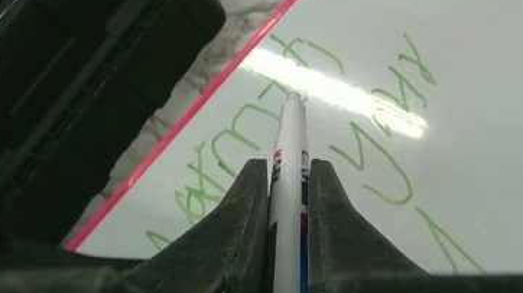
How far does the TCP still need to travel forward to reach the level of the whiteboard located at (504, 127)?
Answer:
16.4 centimeters.
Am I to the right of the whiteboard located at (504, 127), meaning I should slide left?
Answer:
No.
